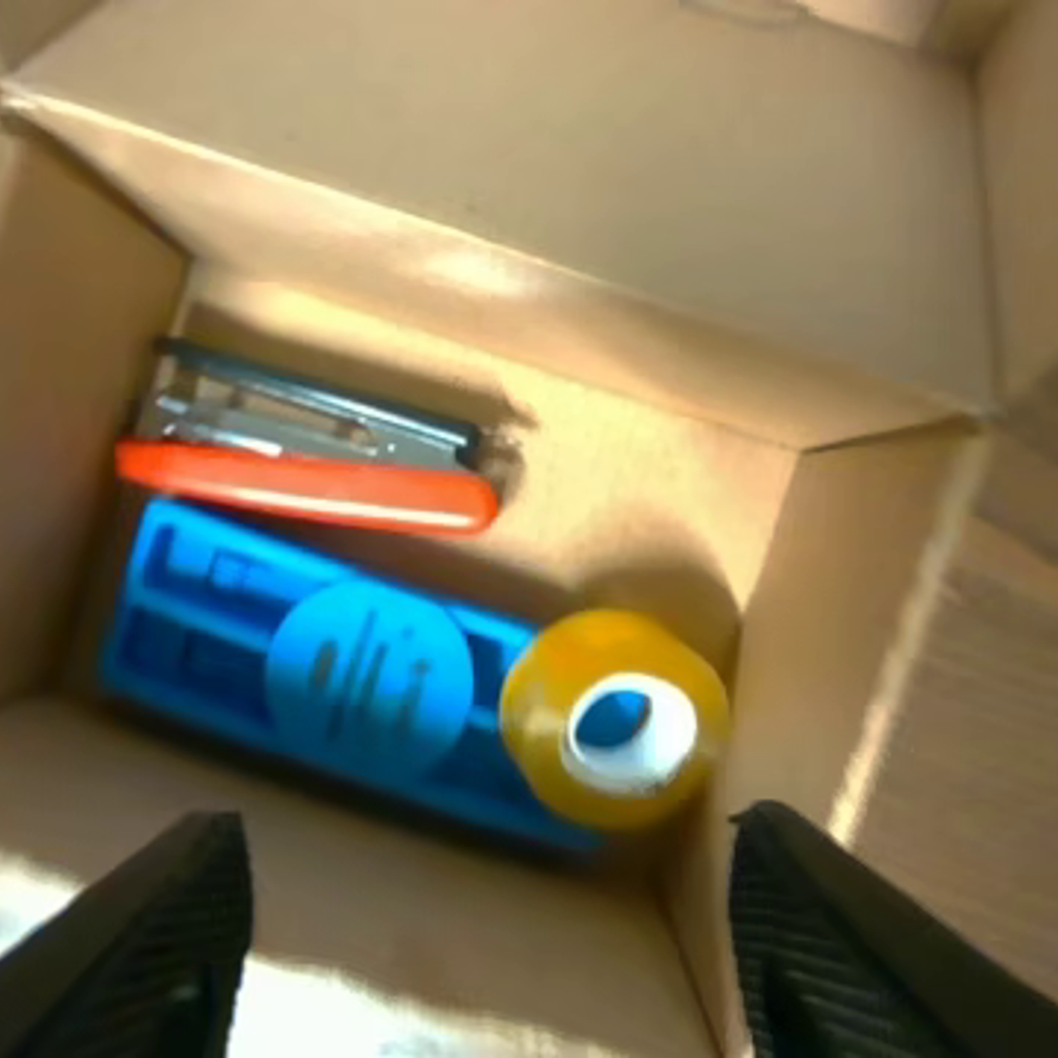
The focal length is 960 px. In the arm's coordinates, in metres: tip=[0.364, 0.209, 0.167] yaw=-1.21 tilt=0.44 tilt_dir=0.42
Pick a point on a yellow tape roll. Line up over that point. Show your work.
Yellow tape roll: pixel (603, 656)
Going straight down, the gripper lands at: (500, 660)
Error right in the image ≈ 0.026 m
Error up in the image ≈ 0.003 m
Image right, in the arm's axes = (cos(yaw), sin(yaw)) = (cos(-1.21), sin(-1.21)) = (0.353, -0.936)
Image up, in the arm's axes = (-sin(yaw), cos(yaw)) = (0.936, 0.353)
Move = error right × image right + error up × image up = 0.026 × (0.353, -0.936) + 0.003 × (0.936, 0.353) = (0.012, -0.023) m
Goal = tip + move = (0.364, 0.209) + (0.012, -0.023) = (0.376, 0.186) m
Distance to move = √(0.012² + (-0.023)²) = 0.026 m
Lined up to begin with (within 0.02 m)? 0.026 ≥ 0.02, so no
